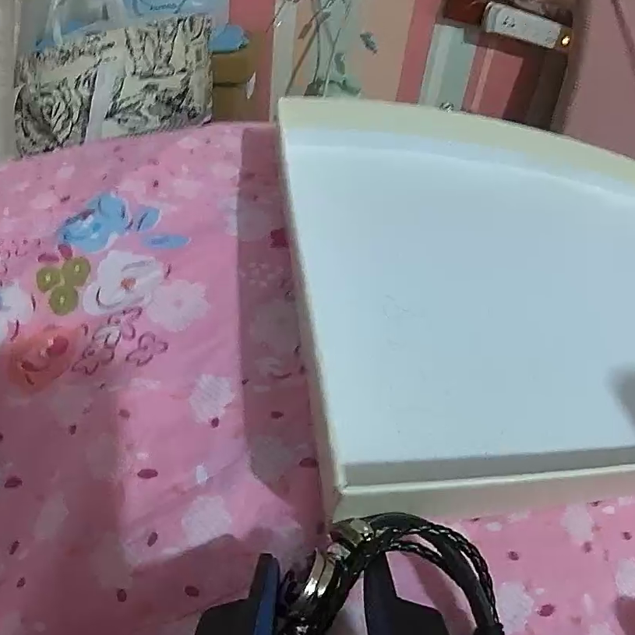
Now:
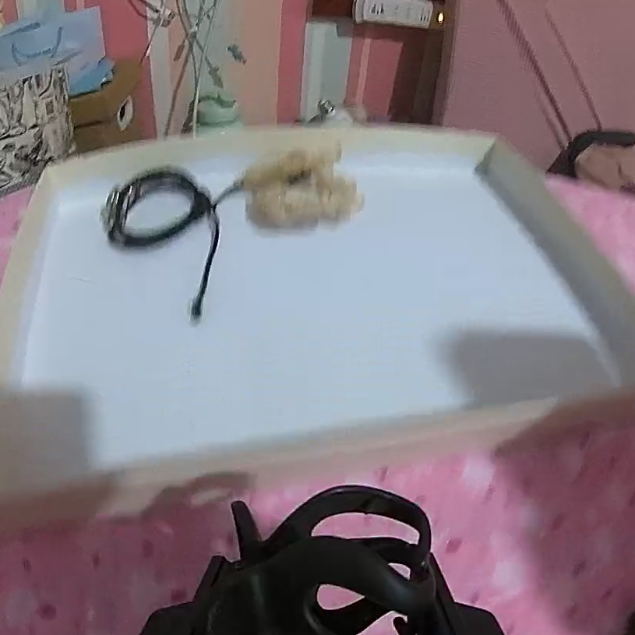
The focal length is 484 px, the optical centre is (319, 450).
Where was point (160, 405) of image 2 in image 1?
[494, 393]
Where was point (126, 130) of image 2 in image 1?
[250, 100]
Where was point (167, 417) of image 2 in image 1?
[504, 407]
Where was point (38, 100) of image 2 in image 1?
[189, 44]
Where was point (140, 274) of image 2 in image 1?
[420, 243]
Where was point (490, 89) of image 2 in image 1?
[606, 118]
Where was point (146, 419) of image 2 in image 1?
[482, 407]
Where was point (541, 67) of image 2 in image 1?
out of view
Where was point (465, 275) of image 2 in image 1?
out of view
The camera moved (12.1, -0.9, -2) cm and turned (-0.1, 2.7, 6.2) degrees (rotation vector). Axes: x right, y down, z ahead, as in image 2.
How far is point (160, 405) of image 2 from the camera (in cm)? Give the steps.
In image 1: (494, 393)
Lens distortion: too large to triangulate
Estimated depth ≈ 19.4 cm
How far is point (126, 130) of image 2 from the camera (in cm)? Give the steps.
In image 1: (250, 100)
Lens distortion: too large to triangulate
Estimated depth ≈ 62.6 cm
